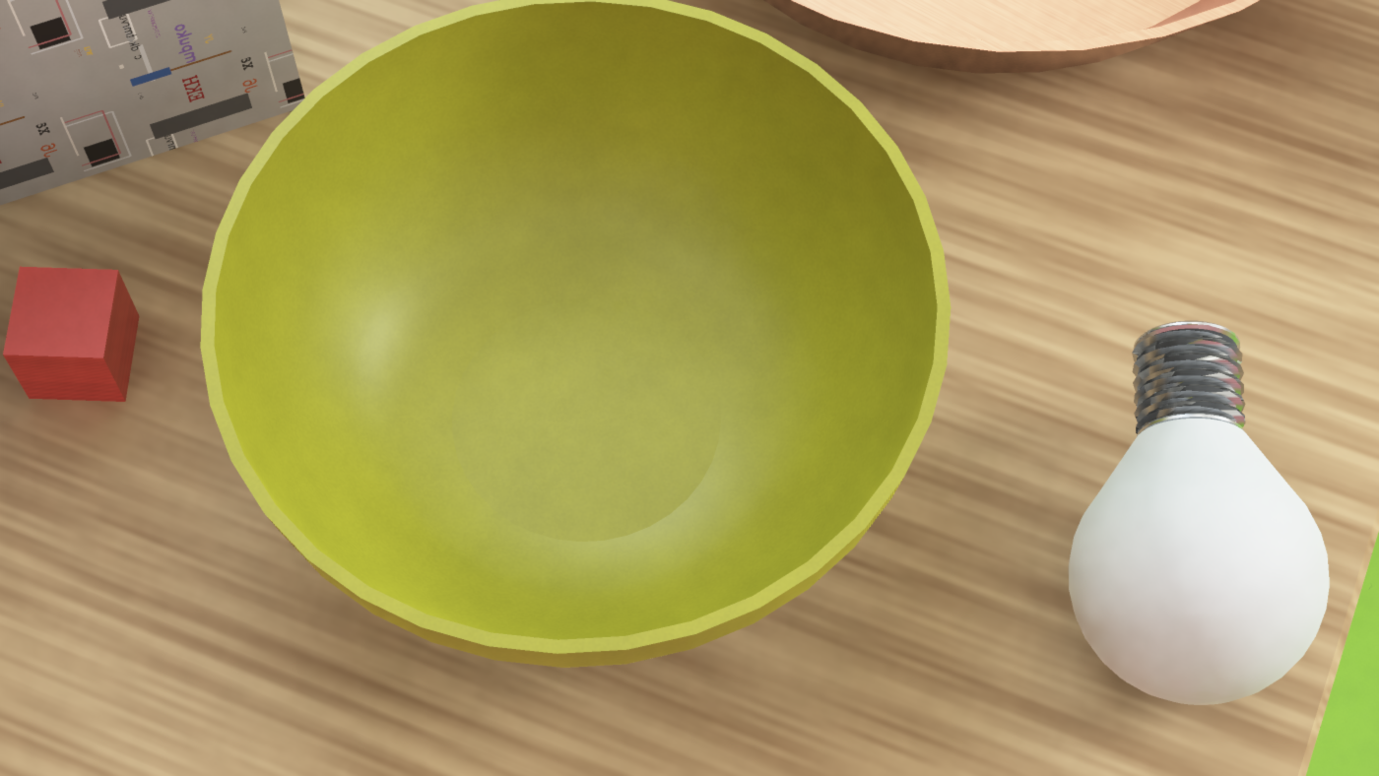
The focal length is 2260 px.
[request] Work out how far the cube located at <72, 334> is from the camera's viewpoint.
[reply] Looks like 54.6 cm.
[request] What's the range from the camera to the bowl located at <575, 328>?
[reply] Somewhere near 57.0 cm.
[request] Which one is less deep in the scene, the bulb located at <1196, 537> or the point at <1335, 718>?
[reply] It's the bulb located at <1196, 537>.
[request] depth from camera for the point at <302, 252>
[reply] 54.2 cm, roughly.
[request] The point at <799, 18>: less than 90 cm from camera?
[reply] Yes
